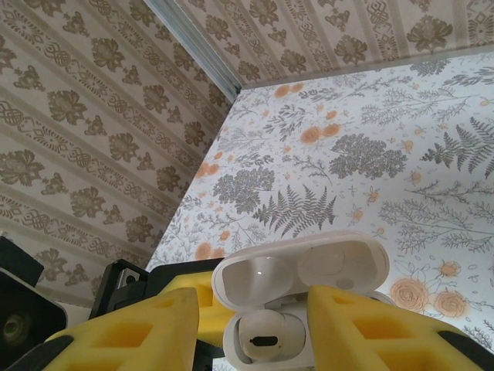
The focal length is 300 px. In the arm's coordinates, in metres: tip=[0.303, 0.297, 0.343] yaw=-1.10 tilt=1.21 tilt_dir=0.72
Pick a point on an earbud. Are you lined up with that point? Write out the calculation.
Earbud: at (266, 338)
Going straight down, the gripper lands at: (272, 310)
Error right in the image ~ -0.004 m
Error up in the image ~ -0.008 m
Image right, in the arm's axes = (cos(yaw), sin(yaw)) = (cos(-1.10), sin(-1.10)) = (0.454, -0.891)
Image up, in the arm's axes = (-sin(yaw), cos(yaw)) = (0.891, 0.454)
Move = error right * image right + error up * image up = -0.004 * (0.454, -0.891) + (-0.008) * (0.891, 0.454) = (-0.009, 0.000) m
Target = tip + move = (0.303, 0.297) + (-0.009, 0.000) = (0.294, 0.297) m
Length of the move = sqrt((-0.009)**2 + 0.000**2) = 0.009 m
Lined up (within 0.02 m)? 0.009 < 0.02, so yes
